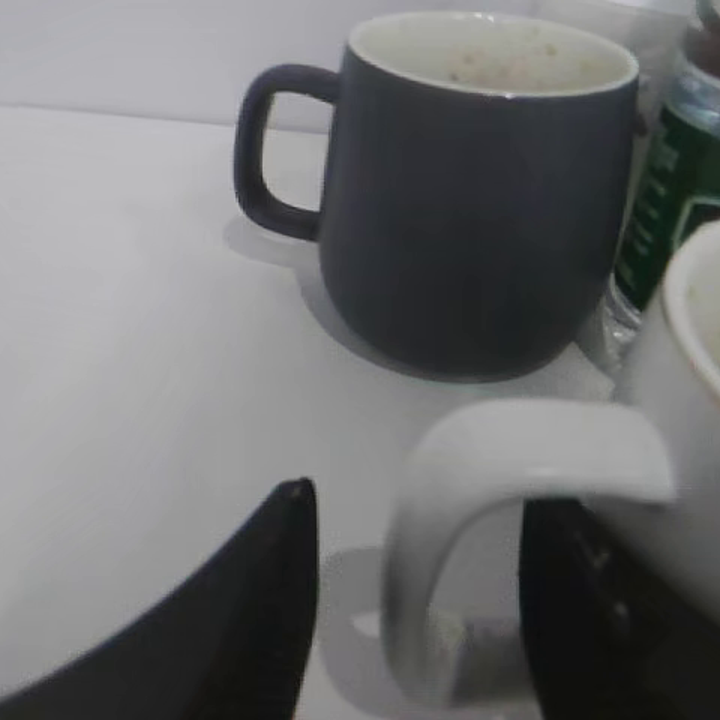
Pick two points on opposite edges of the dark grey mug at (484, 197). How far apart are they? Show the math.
Physical size ≈ 12.0 cm
Endpoints: (234, 170), (622, 212)
Size in the image = sqrt((622 - 234)^2 + (212 - 170)^2) = 390 px
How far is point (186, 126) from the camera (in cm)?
35.2
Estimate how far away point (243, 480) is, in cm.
17.6
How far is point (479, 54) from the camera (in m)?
0.231
